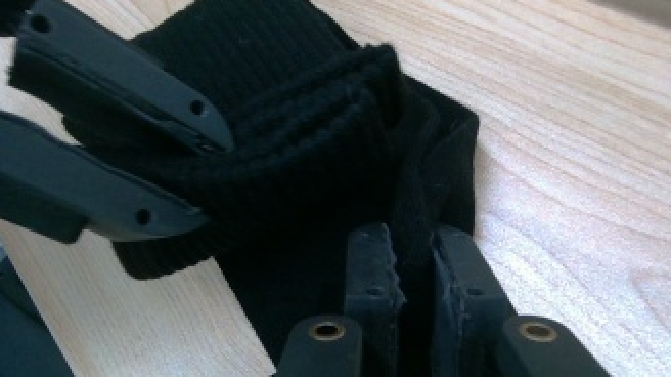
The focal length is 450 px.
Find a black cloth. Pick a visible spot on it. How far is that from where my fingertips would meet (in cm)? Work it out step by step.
Where the fingertips would meet: pixel (402, 257), depth: about 11.2 cm
Black cloth: pixel (350, 156), depth: about 9.5 cm
Forward = object depth - fingertip depth = 9.5 - 11.2 = -1.7 cm
Right of the fingertips: about -1.2 cm
Down from the fingertips: about -2.2 cm
Straight-line distance = sqrt(forward^2 + right^2 + down^2) = sqrt((-1.7)^2 + (-1.2)^2 + (-2.2)^2) = 3.0 cm
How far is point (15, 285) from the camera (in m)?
0.256
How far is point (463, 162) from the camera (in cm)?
10.5
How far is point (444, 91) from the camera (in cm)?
14.3
